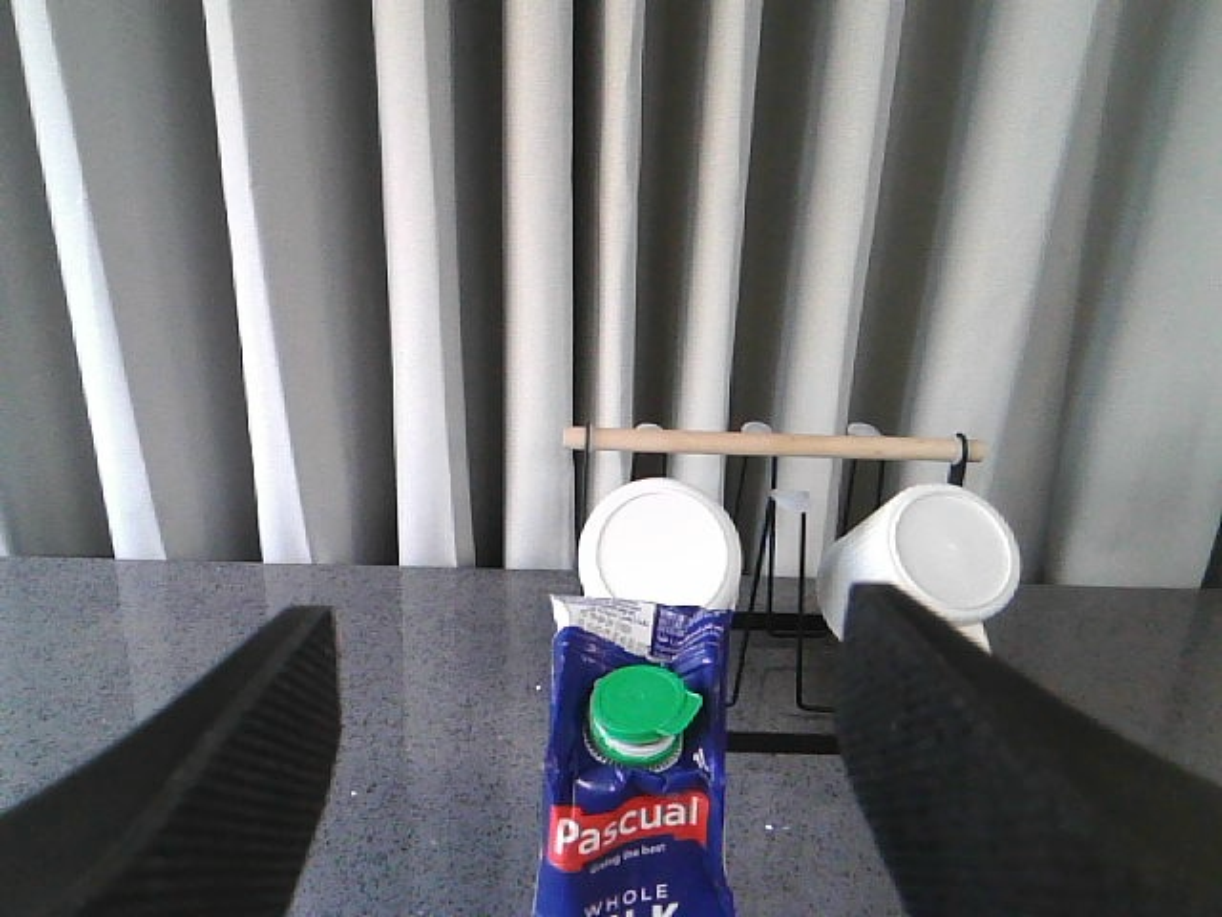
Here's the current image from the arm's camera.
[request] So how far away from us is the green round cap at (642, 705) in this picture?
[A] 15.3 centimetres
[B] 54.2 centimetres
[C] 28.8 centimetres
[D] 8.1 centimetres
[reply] C
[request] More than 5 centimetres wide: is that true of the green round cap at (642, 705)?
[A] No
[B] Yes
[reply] A
